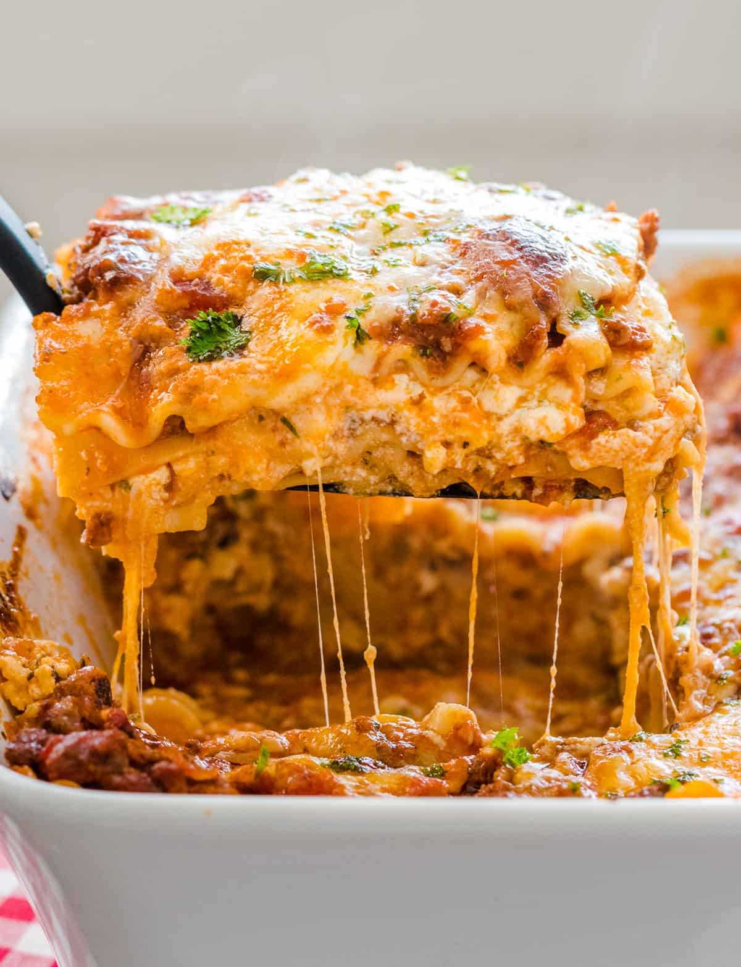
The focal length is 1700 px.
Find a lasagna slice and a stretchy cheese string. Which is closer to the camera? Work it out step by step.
Lasagna slice: pixel (360, 358), depth ≈ 25.7 cm
Stretchy cheese string: pixel (694, 524), depth ≈ 28.4 cm
Depths: 25.7 < 28.4
Closer to the camera: lasagna slice
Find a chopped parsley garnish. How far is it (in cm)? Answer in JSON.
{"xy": [303, 272], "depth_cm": 26.5}
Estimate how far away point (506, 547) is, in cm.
32.6
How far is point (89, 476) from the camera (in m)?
0.263
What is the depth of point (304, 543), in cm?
32.7
